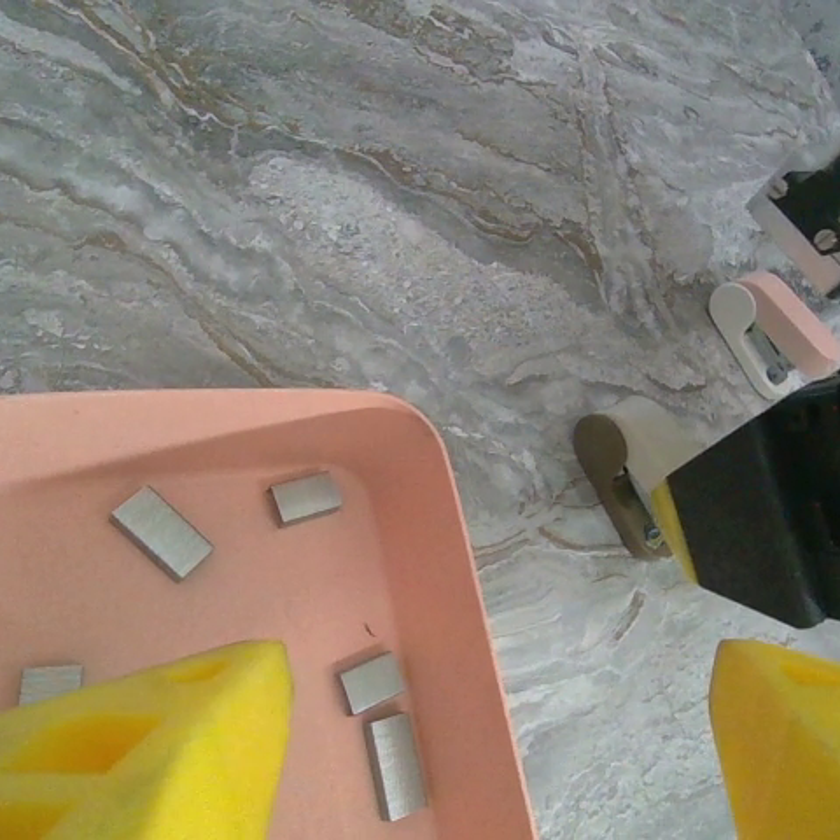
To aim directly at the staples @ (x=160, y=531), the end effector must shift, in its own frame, down.
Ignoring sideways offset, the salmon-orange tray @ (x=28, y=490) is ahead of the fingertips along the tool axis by 0.083 m.
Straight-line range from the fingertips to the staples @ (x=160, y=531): 0.132 m.
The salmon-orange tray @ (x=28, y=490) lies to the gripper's left.
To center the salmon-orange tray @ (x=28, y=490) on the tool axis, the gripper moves 0.124 m to the left and 0.022 m down.
